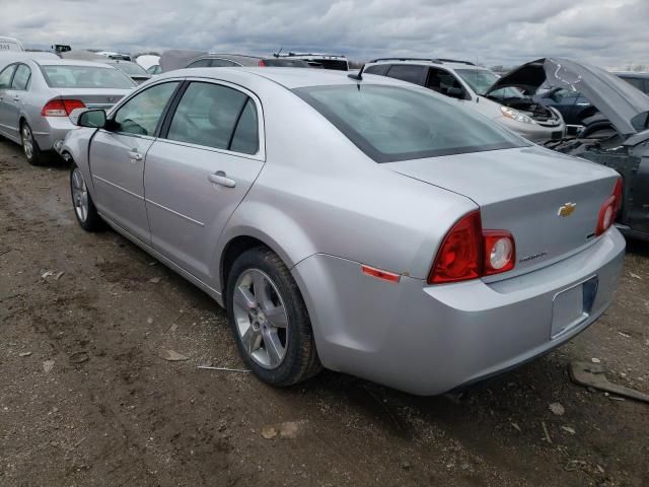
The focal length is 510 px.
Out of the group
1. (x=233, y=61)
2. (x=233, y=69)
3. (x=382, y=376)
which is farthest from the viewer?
(x=233, y=61)

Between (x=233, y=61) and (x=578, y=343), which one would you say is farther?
(x=233, y=61)

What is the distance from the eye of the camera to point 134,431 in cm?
235

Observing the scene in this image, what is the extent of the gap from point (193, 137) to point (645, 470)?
288 centimetres

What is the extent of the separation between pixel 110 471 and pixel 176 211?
150 centimetres

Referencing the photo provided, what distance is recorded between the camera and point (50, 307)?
350cm

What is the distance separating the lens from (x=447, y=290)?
1.87m

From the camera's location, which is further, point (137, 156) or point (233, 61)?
point (233, 61)

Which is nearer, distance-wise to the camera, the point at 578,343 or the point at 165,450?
the point at 165,450

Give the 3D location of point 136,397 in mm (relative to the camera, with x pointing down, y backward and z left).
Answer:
(777, -2590, 951)

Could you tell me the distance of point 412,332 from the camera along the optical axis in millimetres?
1925

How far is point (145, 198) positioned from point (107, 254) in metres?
1.30

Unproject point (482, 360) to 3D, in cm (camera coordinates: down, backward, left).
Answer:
(44, -191, -59)

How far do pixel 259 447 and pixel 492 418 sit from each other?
3.74 ft

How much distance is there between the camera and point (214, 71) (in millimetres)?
3225

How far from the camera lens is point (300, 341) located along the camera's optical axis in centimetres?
237

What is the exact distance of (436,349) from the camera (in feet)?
6.21

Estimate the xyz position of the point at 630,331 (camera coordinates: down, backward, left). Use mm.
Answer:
(587, -3430, -2048)

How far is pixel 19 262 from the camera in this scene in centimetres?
430

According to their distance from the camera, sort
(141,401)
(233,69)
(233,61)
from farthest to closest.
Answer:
(233,61)
(233,69)
(141,401)

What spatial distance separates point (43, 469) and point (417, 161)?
205 cm

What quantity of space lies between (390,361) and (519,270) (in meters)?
0.63

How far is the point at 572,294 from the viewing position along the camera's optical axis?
2.21 meters
